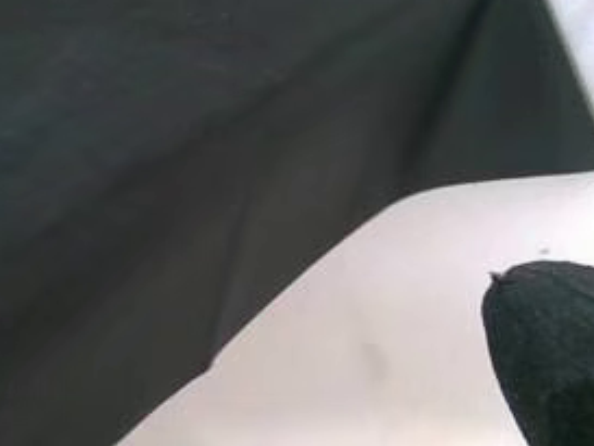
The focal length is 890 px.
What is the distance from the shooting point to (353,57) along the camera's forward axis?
1.124 ft

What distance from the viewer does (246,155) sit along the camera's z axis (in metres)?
0.295

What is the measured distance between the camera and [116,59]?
28.0 cm

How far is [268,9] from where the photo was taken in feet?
1.087

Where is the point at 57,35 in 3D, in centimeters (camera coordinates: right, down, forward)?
(-7.7, -5.9, 27.6)

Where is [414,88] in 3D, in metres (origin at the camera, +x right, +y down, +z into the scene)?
(0.047, -0.056, 0.384)

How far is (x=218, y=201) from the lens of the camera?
0.938ft

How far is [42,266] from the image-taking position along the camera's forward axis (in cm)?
22.5

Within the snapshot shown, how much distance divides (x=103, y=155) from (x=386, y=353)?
34.6cm

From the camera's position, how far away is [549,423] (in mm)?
91

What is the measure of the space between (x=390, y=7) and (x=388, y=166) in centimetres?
6.8

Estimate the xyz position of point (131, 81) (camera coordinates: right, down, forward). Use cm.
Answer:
(-5.2, -4.4, 27.6)

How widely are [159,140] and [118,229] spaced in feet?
0.112

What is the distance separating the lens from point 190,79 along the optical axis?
289 mm

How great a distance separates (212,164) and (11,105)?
2.58 inches

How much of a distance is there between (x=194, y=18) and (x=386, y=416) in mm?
351

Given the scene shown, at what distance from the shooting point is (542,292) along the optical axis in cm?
9.6
